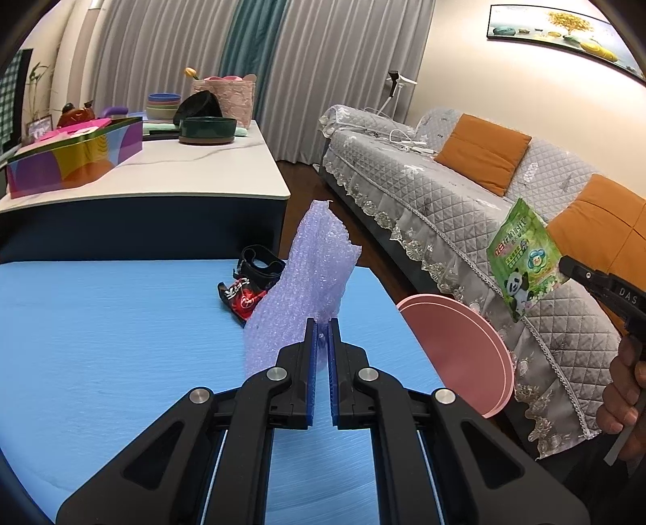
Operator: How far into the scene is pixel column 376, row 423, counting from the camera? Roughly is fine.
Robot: 6 cm
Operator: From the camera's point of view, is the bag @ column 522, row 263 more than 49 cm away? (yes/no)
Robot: no
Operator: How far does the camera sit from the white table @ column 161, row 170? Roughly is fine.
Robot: 29 cm
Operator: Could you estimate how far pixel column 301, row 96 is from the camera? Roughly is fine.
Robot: 172 cm
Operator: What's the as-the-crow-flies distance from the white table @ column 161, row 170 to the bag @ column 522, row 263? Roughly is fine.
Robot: 49 cm
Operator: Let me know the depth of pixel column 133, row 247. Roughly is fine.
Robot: 26 cm
